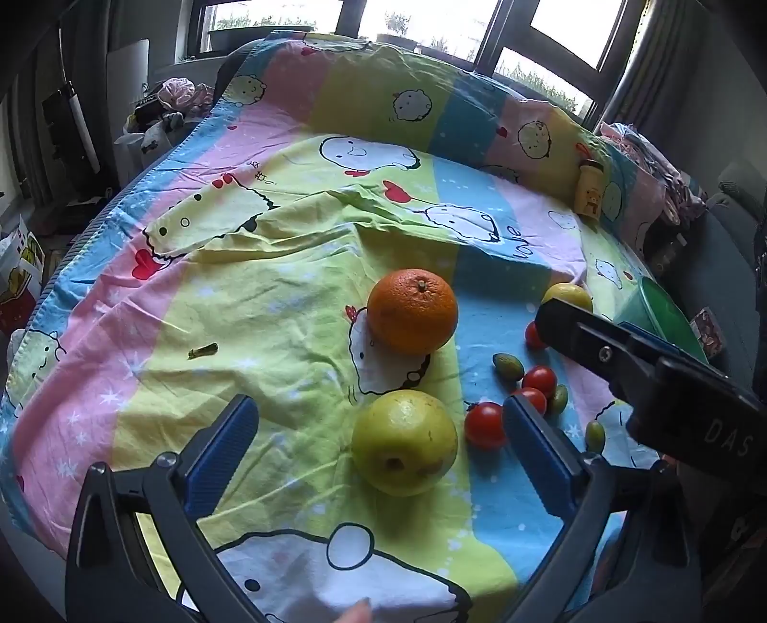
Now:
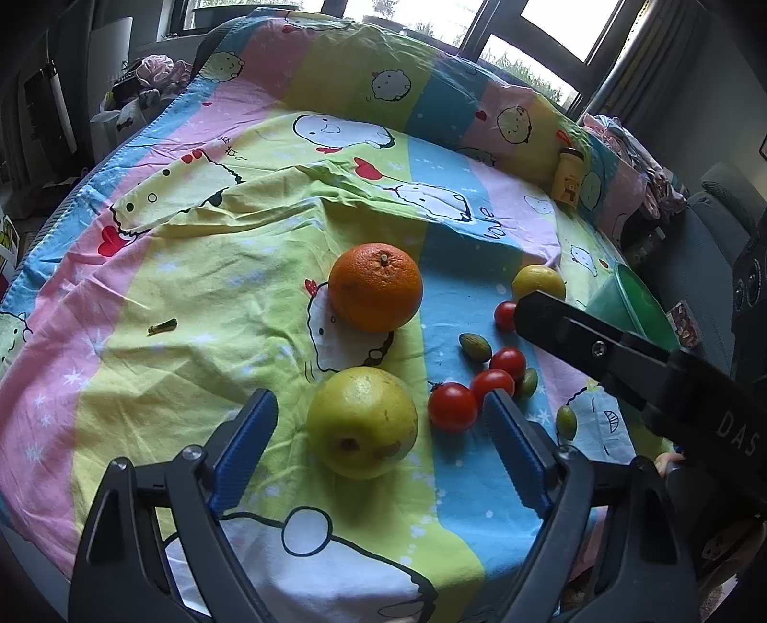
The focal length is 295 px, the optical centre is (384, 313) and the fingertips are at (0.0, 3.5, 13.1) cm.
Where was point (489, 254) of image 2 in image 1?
[518, 274]
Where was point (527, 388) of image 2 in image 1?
[558, 404]
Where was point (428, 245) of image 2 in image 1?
[460, 267]
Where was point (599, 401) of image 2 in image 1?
[627, 414]
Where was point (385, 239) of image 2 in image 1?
[420, 264]
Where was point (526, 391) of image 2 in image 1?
[557, 407]
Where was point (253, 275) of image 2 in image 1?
[294, 301]
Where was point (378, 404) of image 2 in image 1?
[423, 425]
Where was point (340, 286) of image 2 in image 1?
[379, 312]
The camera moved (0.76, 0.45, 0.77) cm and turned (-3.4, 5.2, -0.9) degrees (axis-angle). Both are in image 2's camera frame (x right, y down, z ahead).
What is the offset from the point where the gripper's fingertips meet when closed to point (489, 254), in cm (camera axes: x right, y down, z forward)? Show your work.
Same point in image 1: (518, 274)
Lens distortion: small
Without the rotation = (518, 274) rotated by (3.4, -5.2, 0.9) degrees = (489, 260)
Parallax in y = 260 - 254 = 6 px, too small to triangulate
Depth by eye ≈ 28.7 cm
Right of the camera ≈ 10.8 cm
Down from the camera ≈ -6.2 cm
Offset = (right, down, depth) - fingertips = (10.8, -6.2, 28.7) - (0.0, 3.5, 13.1) = (10.8, -9.7, 15.6) cm
If I closed now, would that point be between the fingertips? no
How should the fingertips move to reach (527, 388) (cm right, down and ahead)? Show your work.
Same point in image 1: (558, 404)
Lens distortion: too large to triangulate
Depth by eye ≈ 20.4 cm
Right of the camera ≈ 11.0 cm
Down from the camera ≈ 5.8 cm
Offset = (right, down, depth) - fingertips = (11.0, 5.8, 20.4) - (0.0, 3.5, 13.1) = (11.0, 2.3, 7.3) cm
If I closed now, would that point be between the fingertips? no
